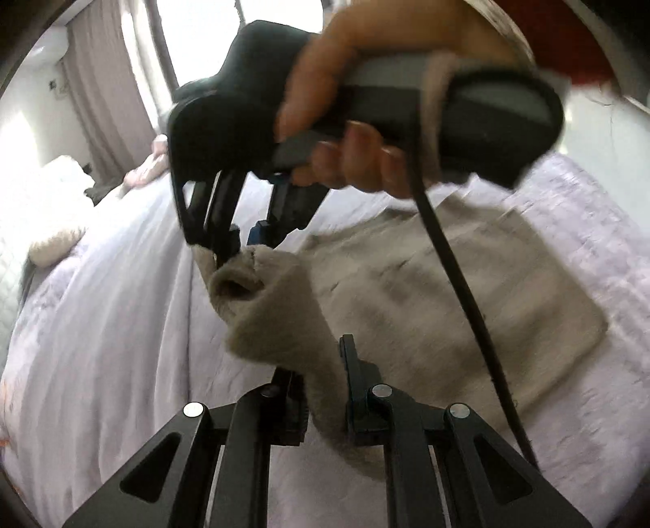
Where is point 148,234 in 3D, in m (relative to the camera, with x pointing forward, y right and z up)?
(0.412, -0.362, 0.085)

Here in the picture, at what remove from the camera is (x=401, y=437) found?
0.174ft

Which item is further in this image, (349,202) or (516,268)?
(349,202)

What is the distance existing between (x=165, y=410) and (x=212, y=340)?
96mm

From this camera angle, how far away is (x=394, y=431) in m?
0.056

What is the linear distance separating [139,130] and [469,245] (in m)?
2.008

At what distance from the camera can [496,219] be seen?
27.1 centimetres

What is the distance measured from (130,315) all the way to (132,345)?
0.058 meters

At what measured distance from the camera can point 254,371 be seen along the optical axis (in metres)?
0.215

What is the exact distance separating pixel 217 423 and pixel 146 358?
25.8cm

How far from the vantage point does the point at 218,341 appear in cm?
24.5

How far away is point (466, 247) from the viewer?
23.3 centimetres

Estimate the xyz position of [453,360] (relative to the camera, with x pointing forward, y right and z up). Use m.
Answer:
(0.166, 0.097, -0.065)

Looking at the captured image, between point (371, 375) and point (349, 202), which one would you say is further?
point (349, 202)

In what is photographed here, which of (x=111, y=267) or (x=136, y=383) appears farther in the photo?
(x=111, y=267)

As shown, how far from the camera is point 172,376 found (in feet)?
0.703

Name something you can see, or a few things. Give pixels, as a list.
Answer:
- black cable [459,284]

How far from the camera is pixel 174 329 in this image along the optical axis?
25.8cm
